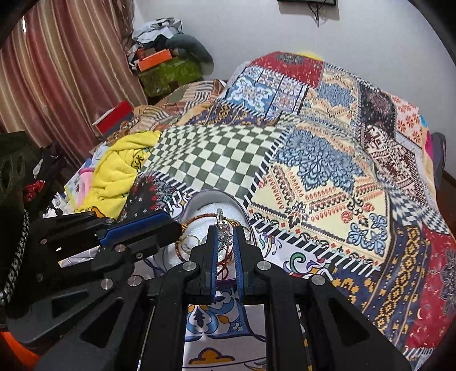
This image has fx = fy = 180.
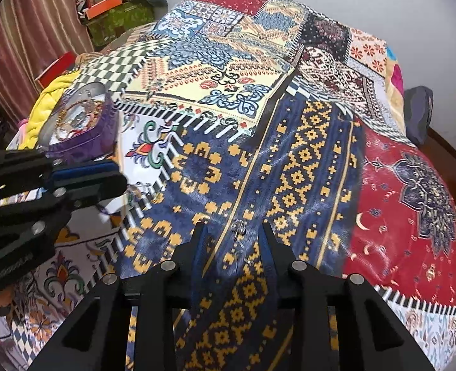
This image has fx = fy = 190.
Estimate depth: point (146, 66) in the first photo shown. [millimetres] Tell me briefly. Around 1084mm.
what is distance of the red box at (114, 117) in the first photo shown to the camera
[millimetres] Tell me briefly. Looks like 932mm.
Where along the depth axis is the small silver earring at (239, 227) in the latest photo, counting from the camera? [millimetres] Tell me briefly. The depth is 140mm.
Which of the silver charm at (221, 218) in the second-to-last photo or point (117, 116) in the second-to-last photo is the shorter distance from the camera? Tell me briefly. That's the silver charm at (221, 218) in the second-to-last photo.
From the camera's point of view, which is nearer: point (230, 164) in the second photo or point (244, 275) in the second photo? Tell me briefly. Point (244, 275) in the second photo is nearer the lens.
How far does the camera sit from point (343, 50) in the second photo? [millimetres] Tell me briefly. Approximately 360mm.
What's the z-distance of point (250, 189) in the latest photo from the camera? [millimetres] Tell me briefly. It's roughly 145mm from the lens.
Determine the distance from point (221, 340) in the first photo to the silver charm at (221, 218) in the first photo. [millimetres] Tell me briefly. About 122mm.
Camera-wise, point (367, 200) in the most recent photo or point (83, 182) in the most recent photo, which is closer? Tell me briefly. Point (83, 182) in the most recent photo.
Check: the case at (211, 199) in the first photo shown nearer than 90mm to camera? no
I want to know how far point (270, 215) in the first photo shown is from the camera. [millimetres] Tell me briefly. Close to 184mm.
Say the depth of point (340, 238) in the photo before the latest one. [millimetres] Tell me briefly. It's 139mm away.
